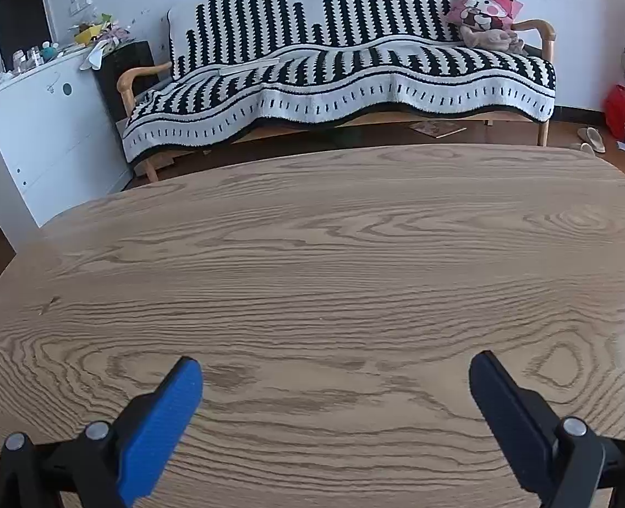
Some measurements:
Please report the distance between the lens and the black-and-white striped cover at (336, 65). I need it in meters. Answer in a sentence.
The camera is separated from the black-and-white striped cover at (336, 65) by 0.993 m.

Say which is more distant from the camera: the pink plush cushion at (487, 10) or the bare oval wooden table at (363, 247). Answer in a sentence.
Checking the pink plush cushion at (487, 10) against the bare oval wooden table at (363, 247), the farther from the camera turns out to be the pink plush cushion.

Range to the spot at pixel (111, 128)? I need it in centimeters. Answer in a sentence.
Relative to the camera, the spot at pixel (111, 128) sits at a depth of 156.1 cm.

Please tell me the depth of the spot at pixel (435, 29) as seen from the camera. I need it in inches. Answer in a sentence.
From the lens, the spot at pixel (435, 29) is about 47.5 in away.

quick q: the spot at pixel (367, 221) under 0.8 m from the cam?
yes

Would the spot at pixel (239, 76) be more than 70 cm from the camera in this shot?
yes

